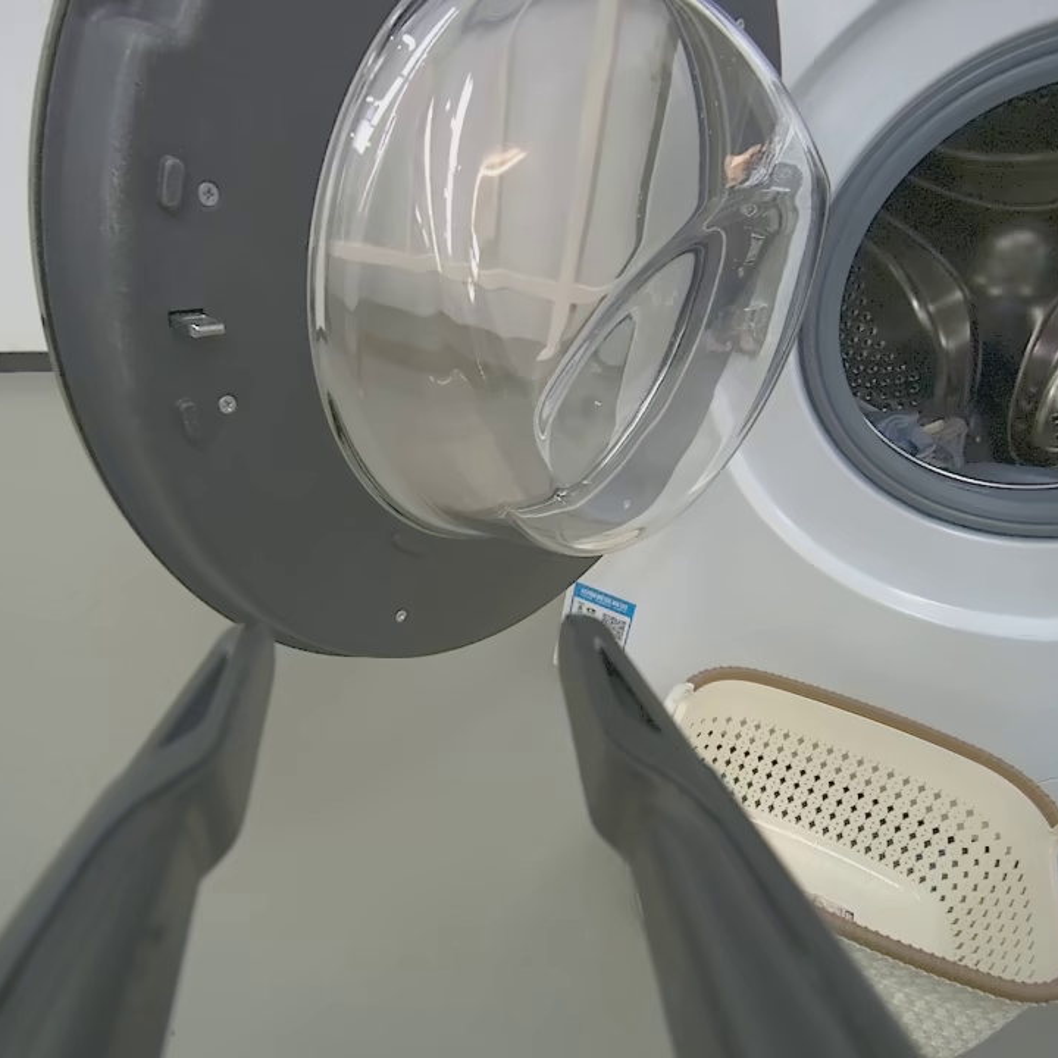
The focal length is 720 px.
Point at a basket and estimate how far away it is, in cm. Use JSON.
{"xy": [917, 835], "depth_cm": 57.4}
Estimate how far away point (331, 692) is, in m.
0.72
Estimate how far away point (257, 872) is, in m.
0.55
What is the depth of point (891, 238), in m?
0.71
